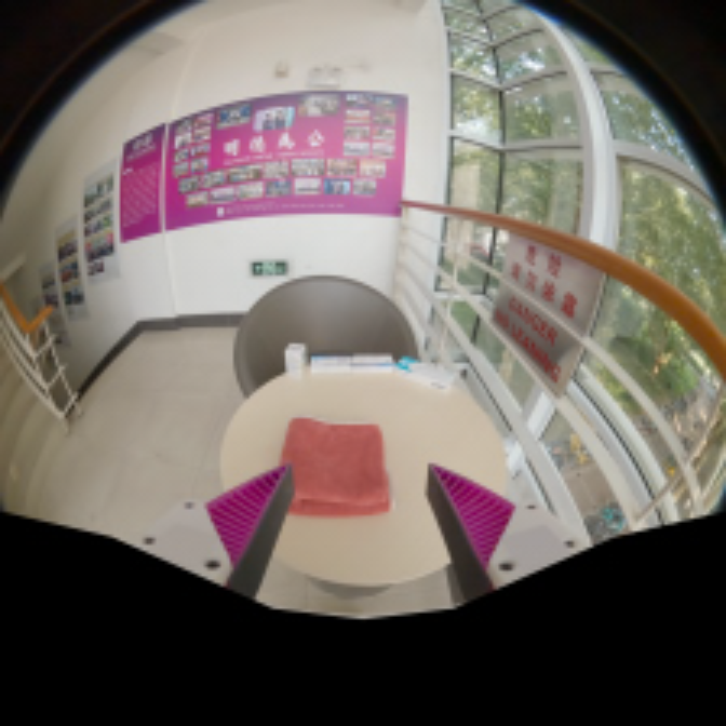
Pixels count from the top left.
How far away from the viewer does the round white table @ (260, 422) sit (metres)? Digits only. 0.58
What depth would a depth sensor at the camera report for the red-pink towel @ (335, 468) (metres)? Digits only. 0.45
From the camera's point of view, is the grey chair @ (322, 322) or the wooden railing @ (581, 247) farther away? grey chair
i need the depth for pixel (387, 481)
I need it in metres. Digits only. 0.47
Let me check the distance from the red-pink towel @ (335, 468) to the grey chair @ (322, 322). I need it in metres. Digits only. 0.98
